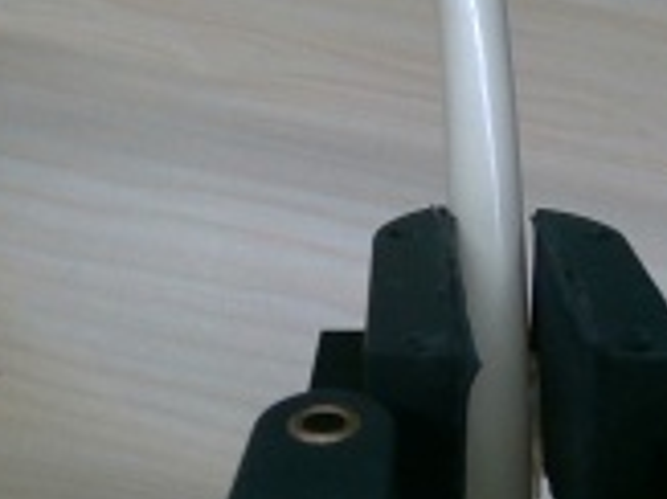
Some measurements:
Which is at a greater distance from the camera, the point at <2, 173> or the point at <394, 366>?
point at <2, 173>
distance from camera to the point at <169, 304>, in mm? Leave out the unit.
262
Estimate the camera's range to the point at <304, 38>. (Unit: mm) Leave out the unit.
311
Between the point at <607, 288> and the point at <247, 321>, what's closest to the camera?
point at <607, 288>
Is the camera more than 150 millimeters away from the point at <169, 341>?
Yep
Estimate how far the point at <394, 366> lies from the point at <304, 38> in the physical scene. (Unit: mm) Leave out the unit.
251
